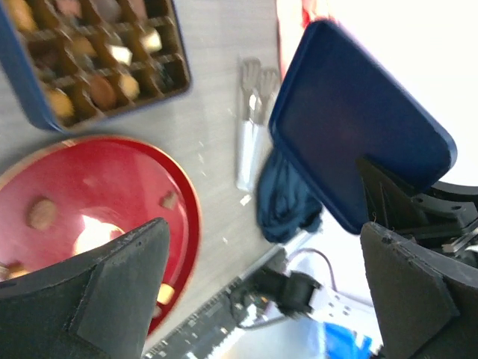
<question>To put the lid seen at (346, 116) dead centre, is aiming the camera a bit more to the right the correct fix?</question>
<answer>Yes</answer>
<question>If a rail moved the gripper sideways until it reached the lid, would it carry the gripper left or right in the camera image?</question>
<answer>Right</answer>
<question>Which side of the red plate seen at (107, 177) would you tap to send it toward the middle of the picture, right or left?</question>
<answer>Left</answer>
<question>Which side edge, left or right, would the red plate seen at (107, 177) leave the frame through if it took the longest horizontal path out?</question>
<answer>Right</answer>
